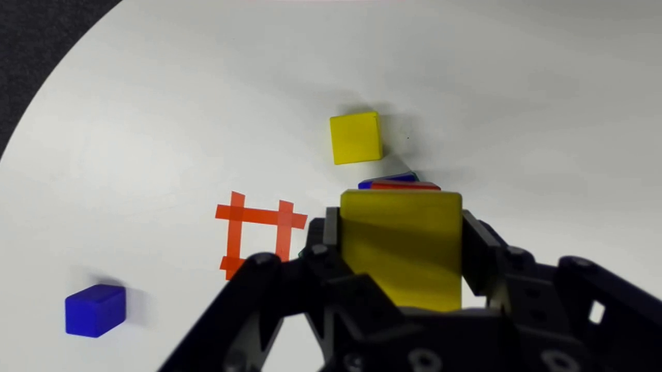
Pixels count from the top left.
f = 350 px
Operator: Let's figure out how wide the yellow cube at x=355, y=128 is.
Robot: Around 0.049 metres
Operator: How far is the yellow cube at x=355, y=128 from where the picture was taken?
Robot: Around 0.358 metres
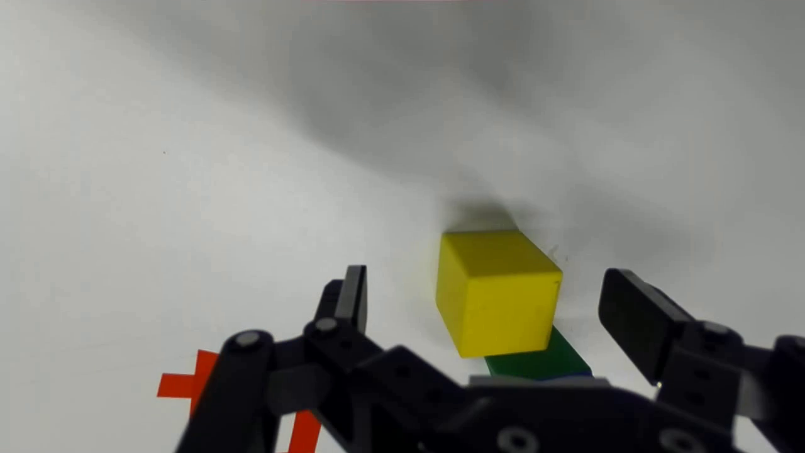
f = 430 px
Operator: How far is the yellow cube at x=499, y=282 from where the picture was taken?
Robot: Around 0.208 metres
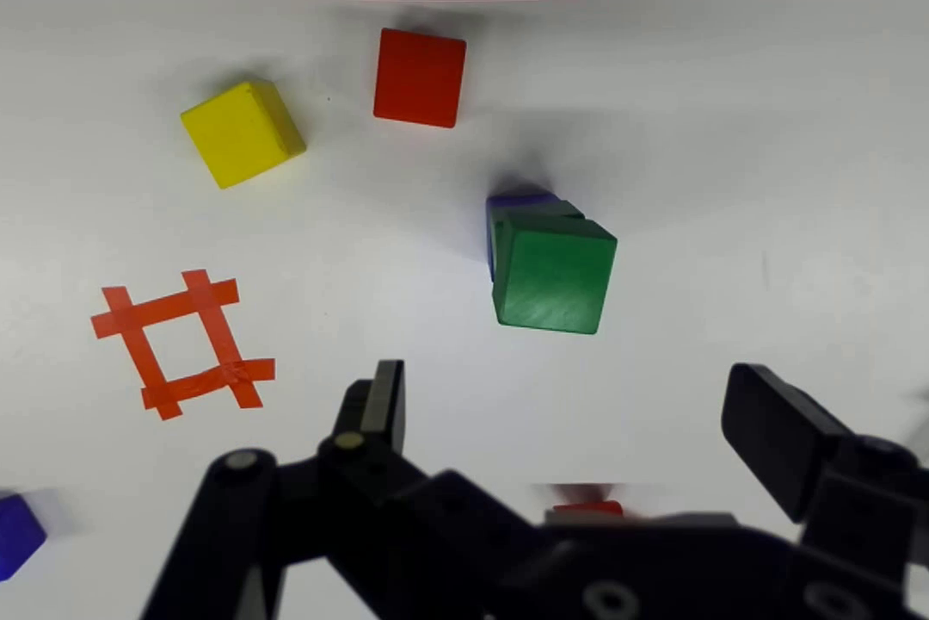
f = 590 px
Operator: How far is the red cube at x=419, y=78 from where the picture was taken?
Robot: Around 0.348 metres
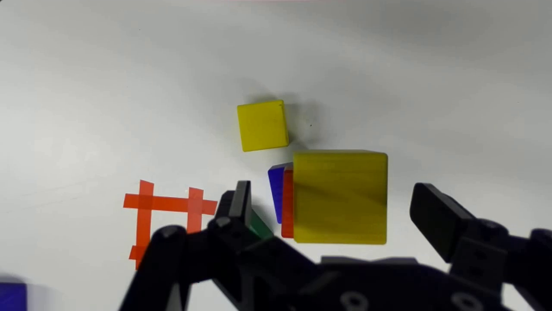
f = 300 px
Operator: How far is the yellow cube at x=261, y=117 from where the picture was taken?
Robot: Around 0.307 metres
